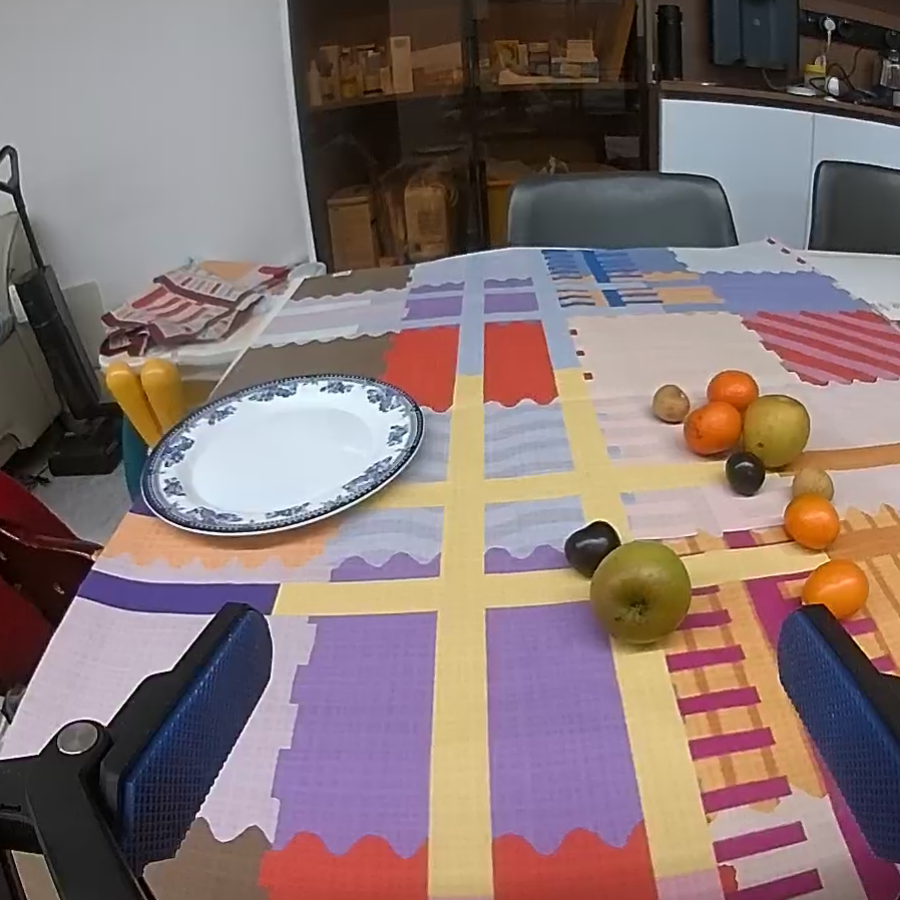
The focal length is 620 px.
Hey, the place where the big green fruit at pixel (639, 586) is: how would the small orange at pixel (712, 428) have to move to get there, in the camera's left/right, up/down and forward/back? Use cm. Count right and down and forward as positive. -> (-7.3, 7.2, -12.9)
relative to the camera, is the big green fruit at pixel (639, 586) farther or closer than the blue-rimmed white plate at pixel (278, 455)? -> closer
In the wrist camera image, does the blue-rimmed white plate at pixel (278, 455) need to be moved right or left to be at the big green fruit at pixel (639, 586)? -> right
